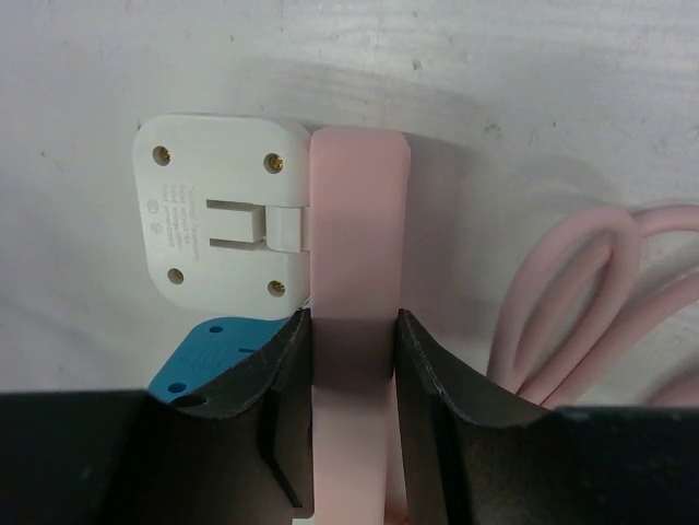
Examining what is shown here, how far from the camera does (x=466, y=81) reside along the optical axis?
0.447ft

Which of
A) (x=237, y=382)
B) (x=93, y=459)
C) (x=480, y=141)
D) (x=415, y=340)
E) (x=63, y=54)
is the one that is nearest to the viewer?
(x=93, y=459)

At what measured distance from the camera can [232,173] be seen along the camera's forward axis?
0.127 meters

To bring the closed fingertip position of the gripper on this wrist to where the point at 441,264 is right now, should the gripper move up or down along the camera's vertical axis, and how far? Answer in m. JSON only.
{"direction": "up", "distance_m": 0.020}

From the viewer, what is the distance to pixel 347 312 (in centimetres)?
13.1

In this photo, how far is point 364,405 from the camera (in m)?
0.142

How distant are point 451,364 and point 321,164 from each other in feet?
0.205

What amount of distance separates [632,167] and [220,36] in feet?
0.502

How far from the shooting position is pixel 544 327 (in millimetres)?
150

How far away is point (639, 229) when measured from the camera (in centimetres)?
13.0

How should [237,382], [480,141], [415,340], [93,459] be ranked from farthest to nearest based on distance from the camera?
1. [480,141]
2. [415,340]
3. [237,382]
4. [93,459]

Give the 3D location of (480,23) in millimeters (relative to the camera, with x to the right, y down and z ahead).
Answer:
(37, -75, 129)

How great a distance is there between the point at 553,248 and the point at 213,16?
0.498 feet

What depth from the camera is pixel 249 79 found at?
16.6 cm

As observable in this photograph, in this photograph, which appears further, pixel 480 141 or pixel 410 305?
pixel 410 305

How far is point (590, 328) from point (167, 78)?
19.3 centimetres

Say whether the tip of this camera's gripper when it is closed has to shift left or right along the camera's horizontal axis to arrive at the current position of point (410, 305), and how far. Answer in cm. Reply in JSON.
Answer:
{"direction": "right", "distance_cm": 2.2}

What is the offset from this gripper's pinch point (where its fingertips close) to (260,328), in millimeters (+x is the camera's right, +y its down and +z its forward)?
(-33, 3, 2)

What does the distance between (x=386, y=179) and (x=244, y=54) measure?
0.091 m

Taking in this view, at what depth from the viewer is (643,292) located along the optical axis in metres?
0.135

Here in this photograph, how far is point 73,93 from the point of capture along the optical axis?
0.676 feet

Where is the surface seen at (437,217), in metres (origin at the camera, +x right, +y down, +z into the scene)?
(0.029, -0.019, 0.155)

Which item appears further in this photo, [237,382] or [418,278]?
[418,278]

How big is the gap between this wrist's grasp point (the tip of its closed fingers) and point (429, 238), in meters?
0.041

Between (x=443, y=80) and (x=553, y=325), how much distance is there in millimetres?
91

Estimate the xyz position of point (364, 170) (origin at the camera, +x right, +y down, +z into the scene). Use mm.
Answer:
(2, -27, 116)

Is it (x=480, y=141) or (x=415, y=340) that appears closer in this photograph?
(x=415, y=340)
